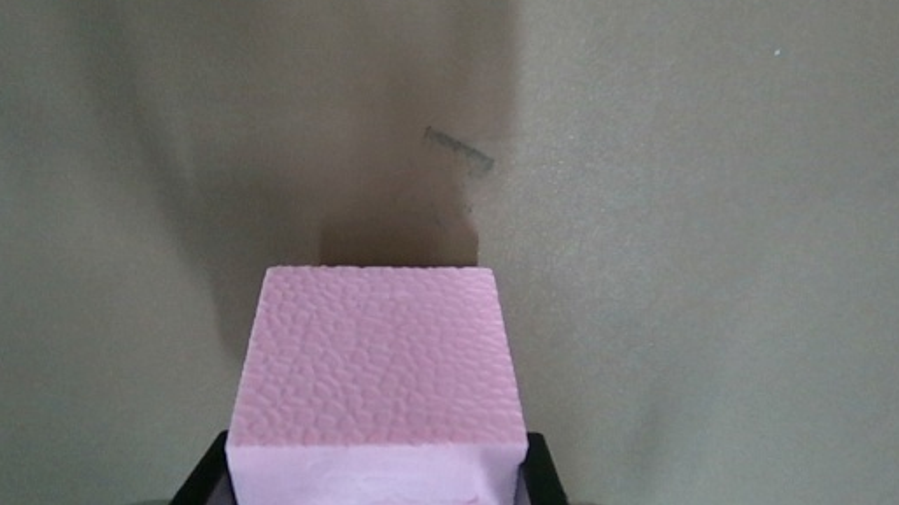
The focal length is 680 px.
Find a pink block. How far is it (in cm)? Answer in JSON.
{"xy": [375, 446], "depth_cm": 13.4}
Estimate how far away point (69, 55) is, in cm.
15.9
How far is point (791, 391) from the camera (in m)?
0.218
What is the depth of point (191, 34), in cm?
15.8
